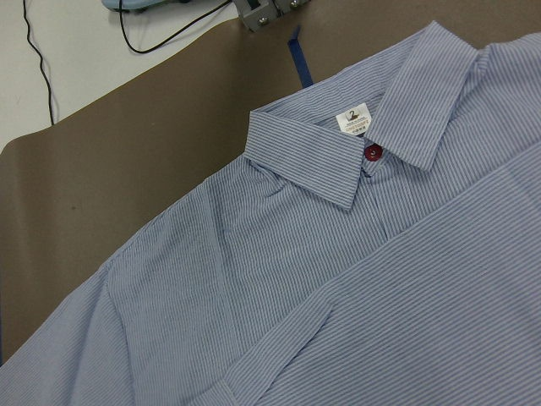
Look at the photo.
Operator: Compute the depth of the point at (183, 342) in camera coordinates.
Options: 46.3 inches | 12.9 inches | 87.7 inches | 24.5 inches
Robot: 12.9 inches
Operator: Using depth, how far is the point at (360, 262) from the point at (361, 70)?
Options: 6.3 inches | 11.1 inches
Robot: 6.3 inches
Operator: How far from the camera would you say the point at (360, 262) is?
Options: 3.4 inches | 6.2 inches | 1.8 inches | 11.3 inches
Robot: 11.3 inches
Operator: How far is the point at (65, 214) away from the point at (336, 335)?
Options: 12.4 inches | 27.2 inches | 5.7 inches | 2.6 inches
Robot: 12.4 inches
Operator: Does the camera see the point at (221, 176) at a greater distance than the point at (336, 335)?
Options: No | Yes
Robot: Yes
